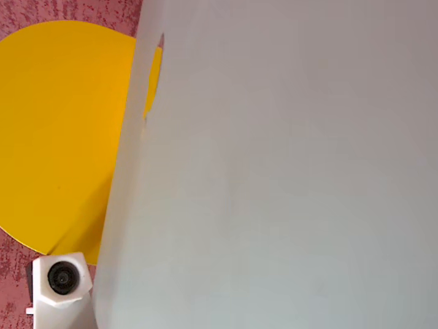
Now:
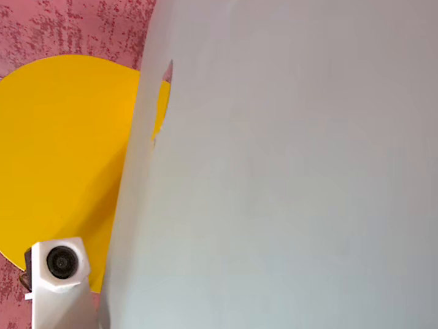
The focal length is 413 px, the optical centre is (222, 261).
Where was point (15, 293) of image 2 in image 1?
[12, 273]
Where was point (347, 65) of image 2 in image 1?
out of view
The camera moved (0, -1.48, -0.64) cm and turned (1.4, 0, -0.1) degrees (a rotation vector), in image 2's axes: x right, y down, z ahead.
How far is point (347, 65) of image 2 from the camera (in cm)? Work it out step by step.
In image 1: out of view, so can't triangulate
Depth ≈ 5.2 cm
